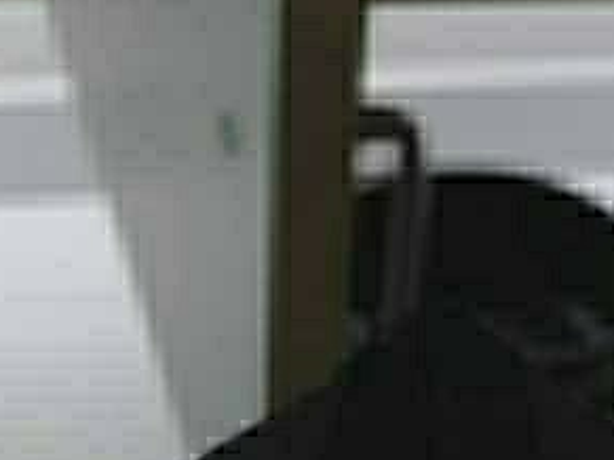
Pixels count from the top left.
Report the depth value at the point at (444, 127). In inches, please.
38.3
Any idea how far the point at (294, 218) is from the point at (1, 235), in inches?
29.4
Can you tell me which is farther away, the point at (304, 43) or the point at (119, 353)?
point at (119, 353)
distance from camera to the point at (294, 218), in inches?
11.1
